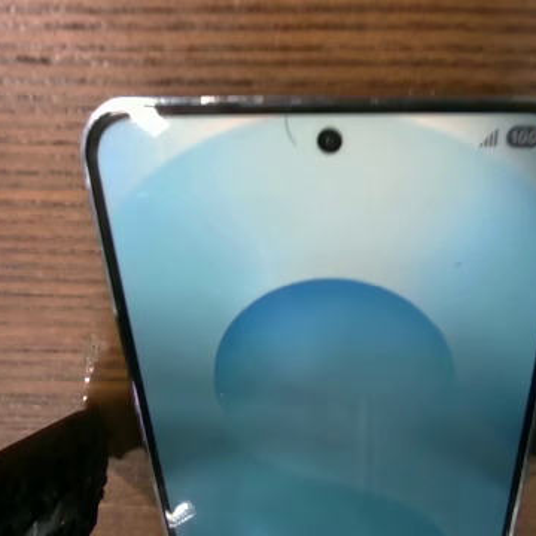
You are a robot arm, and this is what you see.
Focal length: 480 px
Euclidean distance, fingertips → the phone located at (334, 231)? 1.8 inches
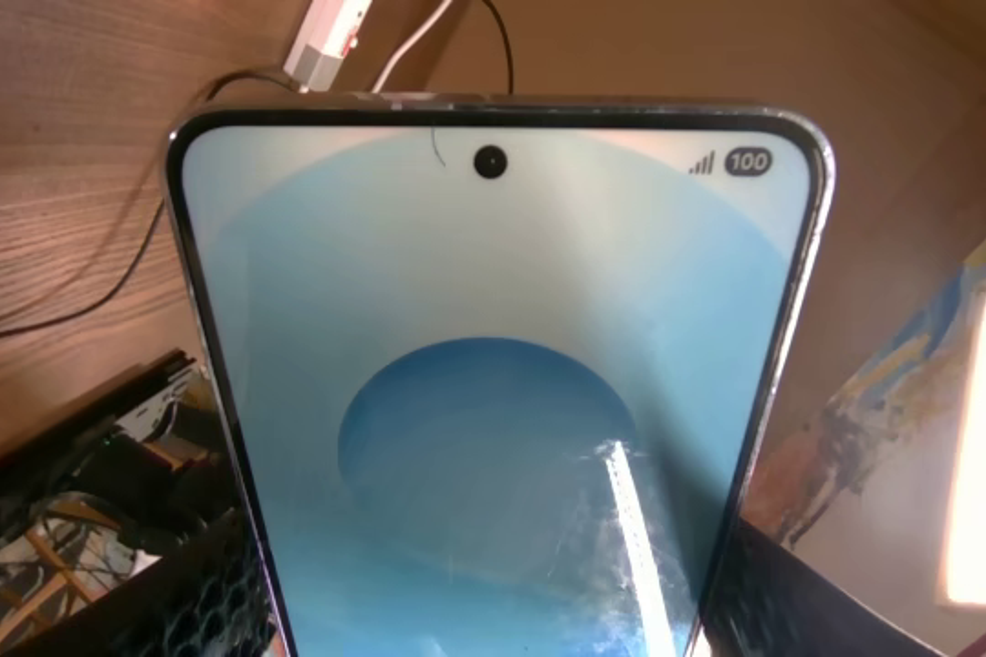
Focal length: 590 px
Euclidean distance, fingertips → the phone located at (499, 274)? 1.9 inches
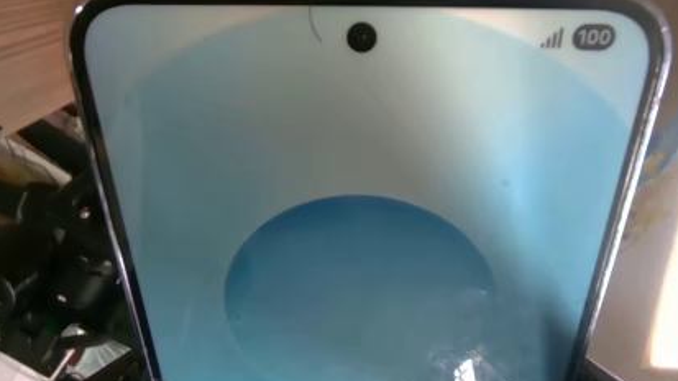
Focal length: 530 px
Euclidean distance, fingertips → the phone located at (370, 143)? 1.8 inches
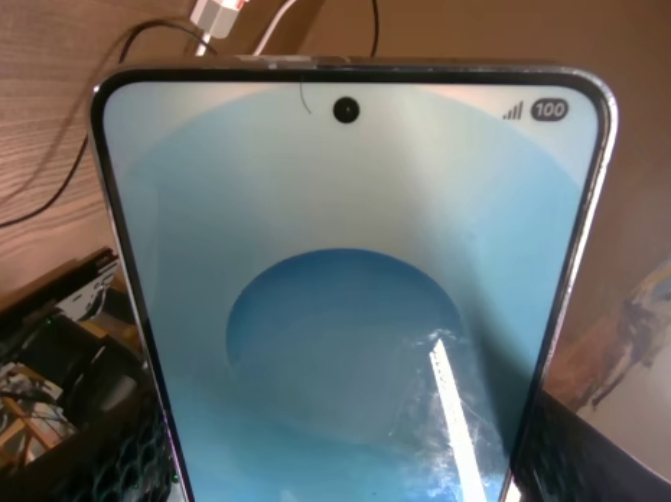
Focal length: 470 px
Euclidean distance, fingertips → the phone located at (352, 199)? 1.9 inches
